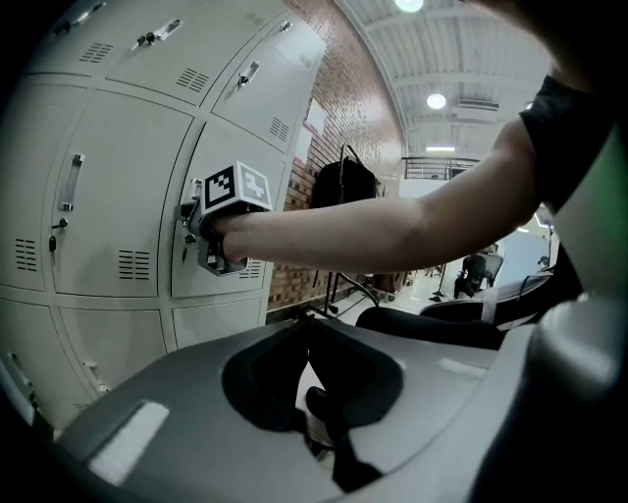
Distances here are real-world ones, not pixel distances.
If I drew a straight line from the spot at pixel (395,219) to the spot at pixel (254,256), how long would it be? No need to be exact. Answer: That's roughly 16 cm.
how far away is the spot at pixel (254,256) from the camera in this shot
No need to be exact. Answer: The spot at pixel (254,256) sits about 17 cm away.
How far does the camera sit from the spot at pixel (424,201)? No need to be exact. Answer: 14 cm or so.
